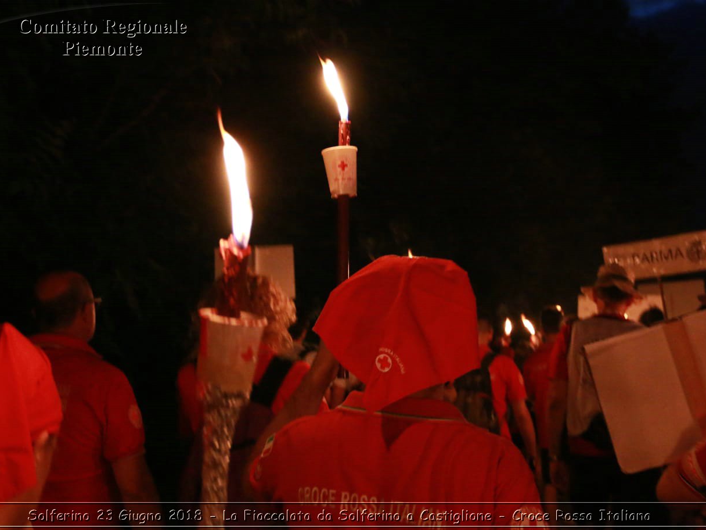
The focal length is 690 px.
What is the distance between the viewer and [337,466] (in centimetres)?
208

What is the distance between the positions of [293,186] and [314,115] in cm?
96

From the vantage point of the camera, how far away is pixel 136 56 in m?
6.41

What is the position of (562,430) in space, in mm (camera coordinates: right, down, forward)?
(1590, 1252, 5269)

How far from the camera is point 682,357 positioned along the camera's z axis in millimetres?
2984

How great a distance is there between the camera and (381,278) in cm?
215

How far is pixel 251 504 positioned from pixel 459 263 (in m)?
11.9

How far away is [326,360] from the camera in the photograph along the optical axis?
2.34 m

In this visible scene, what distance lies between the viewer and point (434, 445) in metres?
2.01

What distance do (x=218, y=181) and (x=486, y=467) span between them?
584 cm

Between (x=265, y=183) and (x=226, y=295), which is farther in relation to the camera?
(x=265, y=183)

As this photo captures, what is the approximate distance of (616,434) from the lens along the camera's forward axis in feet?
11.4

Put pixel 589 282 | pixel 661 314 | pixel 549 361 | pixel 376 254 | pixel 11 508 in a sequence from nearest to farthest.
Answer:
pixel 11 508, pixel 549 361, pixel 661 314, pixel 376 254, pixel 589 282

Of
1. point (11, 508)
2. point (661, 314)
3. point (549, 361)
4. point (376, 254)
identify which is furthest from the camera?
point (376, 254)

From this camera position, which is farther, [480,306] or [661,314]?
[480,306]

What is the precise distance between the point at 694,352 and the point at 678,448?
404mm

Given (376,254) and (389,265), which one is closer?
(389,265)

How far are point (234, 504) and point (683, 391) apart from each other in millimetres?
1939

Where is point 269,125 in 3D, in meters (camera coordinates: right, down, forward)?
(-1.05, -1.75, 8.65)

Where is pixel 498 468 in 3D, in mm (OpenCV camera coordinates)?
(406, 569, 1940)

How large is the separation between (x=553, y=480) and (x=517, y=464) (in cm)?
377

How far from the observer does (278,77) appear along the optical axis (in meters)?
8.41

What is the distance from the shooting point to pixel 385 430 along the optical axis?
2074mm
